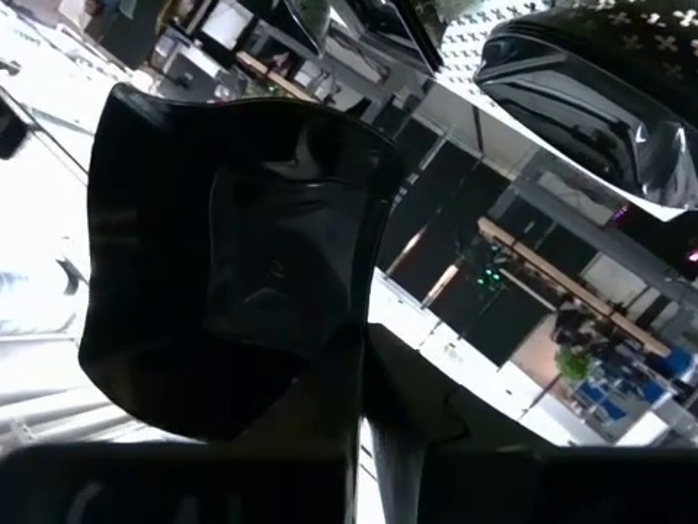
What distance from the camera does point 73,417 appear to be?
290.9 centimetres

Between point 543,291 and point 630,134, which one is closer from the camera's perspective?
point 630,134

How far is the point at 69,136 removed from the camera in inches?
159.10

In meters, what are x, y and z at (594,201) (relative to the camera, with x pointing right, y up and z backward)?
(1.504, 0.371, -2.960)

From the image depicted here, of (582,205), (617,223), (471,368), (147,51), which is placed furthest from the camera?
(471,368)

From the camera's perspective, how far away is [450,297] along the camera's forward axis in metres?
4.58

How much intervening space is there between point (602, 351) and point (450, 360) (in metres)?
1.75

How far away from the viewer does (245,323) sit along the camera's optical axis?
0.13m

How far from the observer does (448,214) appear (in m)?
4.64

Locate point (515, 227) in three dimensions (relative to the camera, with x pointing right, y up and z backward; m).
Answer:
(1.005, 0.206, -2.903)

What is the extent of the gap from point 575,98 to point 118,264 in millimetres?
148

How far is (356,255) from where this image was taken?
0.11 m

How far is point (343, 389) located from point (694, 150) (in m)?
0.13

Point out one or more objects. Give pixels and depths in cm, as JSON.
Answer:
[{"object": "glossy wavy-edged plate", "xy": [227, 262], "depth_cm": 12.5}]

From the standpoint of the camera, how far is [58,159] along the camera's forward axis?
11.794 ft

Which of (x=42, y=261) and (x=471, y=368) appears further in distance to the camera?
(x=471, y=368)

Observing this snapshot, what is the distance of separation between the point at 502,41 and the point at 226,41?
397.2cm

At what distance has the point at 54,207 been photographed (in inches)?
134.46
